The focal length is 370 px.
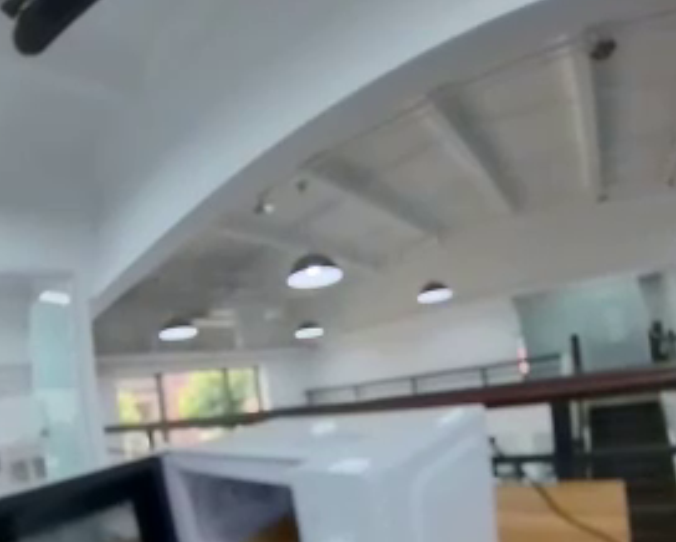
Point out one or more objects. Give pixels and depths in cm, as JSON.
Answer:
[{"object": "microwave", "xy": [344, 486], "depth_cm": 26.1}]

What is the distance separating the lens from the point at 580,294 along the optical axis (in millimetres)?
5244

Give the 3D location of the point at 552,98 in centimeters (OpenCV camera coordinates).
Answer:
(229.4, -198.5, 386.2)

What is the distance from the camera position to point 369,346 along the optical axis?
246.80 inches

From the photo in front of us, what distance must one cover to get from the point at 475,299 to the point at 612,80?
347.2 cm

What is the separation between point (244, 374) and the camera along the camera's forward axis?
5.786 metres

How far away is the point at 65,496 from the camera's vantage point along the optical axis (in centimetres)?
34.2

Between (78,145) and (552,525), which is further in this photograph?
(78,145)

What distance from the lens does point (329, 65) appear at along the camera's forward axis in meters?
1.576

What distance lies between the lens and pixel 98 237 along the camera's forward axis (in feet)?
10.302

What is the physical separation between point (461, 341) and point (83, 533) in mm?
5810

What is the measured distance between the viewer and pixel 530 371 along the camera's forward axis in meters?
5.073

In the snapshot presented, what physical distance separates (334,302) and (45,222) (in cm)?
466.8

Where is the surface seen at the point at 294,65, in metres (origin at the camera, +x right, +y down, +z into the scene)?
(-0.190, -0.953, 1.724)

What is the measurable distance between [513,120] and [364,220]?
2372 millimetres

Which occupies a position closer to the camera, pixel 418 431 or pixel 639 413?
pixel 418 431

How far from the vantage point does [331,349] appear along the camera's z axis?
654.2 centimetres

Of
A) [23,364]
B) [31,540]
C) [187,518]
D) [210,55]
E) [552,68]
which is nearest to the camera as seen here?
[31,540]
